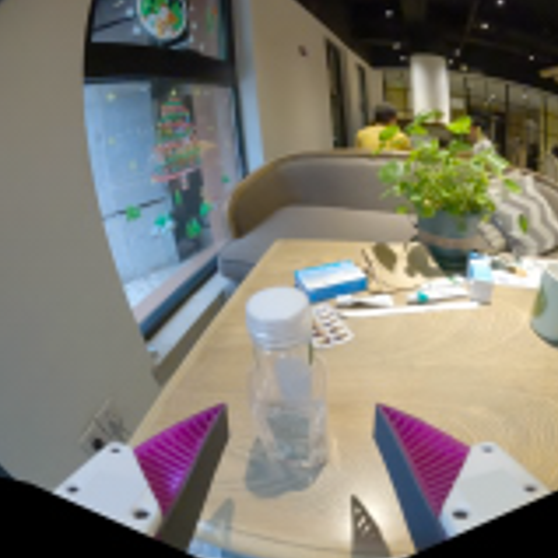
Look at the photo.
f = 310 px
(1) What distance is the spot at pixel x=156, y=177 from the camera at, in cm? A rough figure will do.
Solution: about 113cm
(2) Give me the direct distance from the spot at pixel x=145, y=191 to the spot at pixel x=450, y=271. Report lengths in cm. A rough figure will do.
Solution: about 107cm
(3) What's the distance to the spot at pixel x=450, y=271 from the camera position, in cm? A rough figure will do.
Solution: about 50cm
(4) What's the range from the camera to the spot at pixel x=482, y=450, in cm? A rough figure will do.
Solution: about 8cm
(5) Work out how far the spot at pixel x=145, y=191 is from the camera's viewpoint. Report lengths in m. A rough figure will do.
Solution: about 1.08m
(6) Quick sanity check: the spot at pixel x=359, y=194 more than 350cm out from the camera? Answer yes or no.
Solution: no
